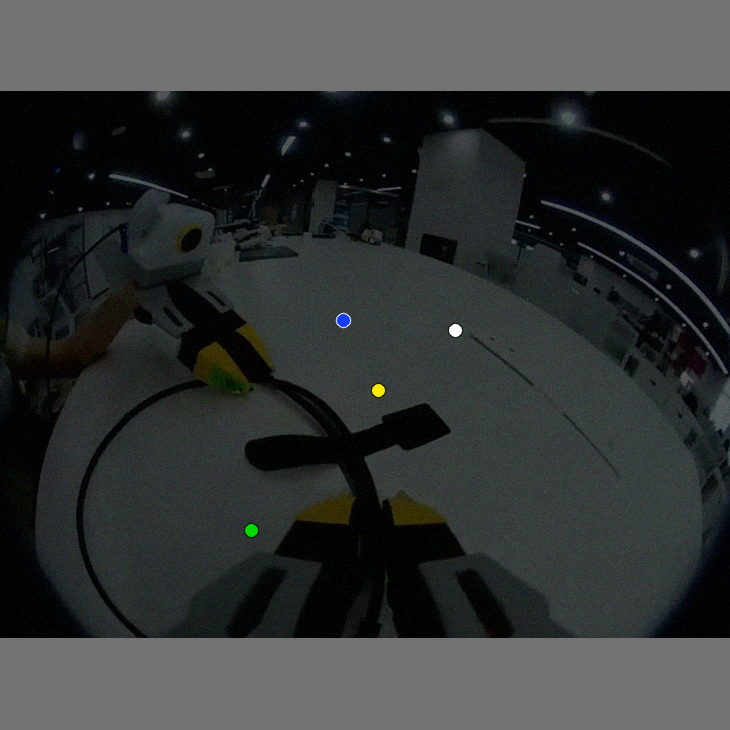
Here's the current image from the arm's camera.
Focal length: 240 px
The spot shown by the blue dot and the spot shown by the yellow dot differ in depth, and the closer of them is the spot shown by the yellow dot.
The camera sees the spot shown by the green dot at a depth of 98 mm.
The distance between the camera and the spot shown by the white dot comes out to 339 mm.
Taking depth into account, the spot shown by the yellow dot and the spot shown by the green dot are 147 mm apart.
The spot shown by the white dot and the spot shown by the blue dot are 166 mm apart.
